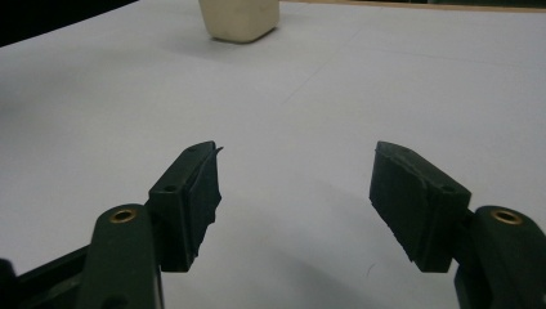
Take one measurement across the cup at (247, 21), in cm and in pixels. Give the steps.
True size: about 9.4 cm
Edge pixels: (204, 21), (278, 21)
Size in the image = 278 - 204 = 74 px
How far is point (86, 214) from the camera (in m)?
0.167
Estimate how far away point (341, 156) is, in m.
0.180
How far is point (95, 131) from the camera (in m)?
0.233
